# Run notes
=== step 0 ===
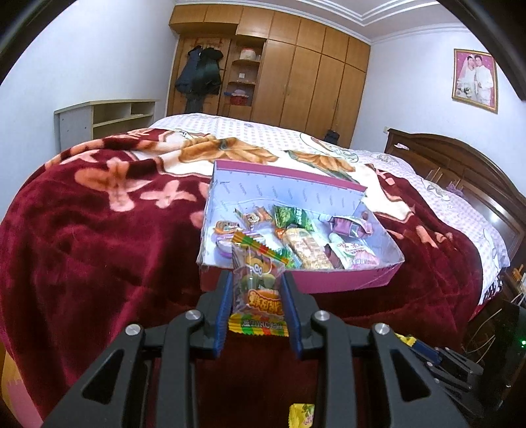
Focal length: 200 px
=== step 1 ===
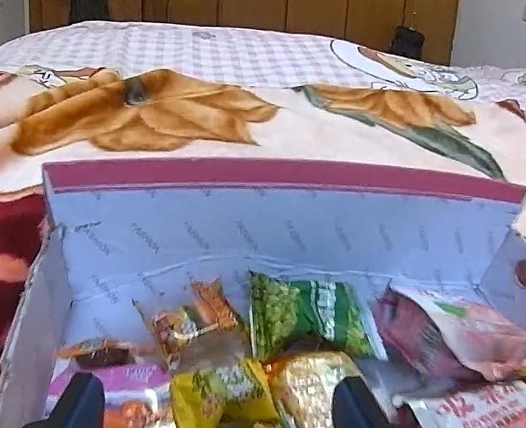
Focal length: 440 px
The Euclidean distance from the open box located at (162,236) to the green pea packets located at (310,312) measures 0.08 m.
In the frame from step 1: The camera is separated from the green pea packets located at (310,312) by 0.21 m.
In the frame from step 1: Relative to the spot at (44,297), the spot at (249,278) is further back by 0.05 m.
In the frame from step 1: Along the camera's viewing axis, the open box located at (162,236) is 0.22 m out.
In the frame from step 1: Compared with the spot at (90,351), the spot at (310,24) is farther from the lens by 2.45 m.
